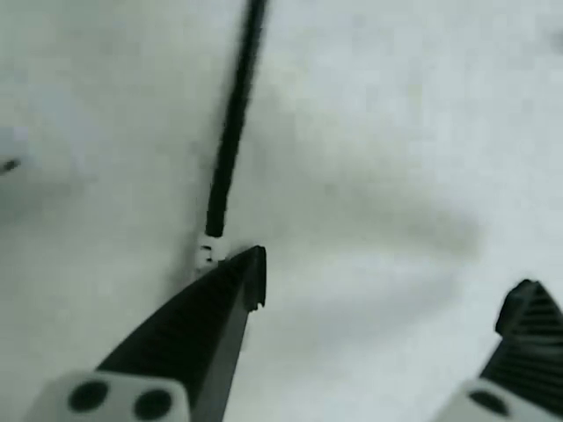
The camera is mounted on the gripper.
lens-to-surface at (361, 294) distance:
13.3 centimetres
larger camera distance the surface at (179, 306) or the surface at (468, 280):
the surface at (468, 280)
the surface at (179, 306) distance from the surface at (361, 294):
6.3 centimetres
